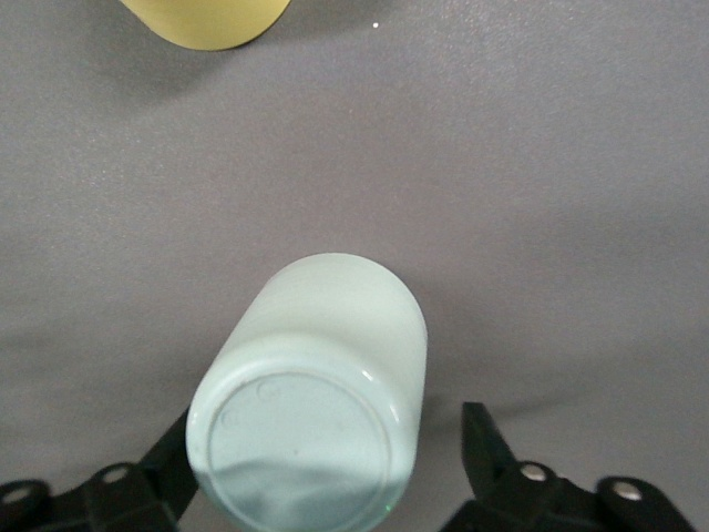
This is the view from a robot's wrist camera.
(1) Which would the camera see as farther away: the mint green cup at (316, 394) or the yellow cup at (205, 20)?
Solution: the yellow cup
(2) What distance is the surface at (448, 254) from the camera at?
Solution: 0.174 metres
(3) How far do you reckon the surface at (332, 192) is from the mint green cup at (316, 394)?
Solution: 0.093 metres
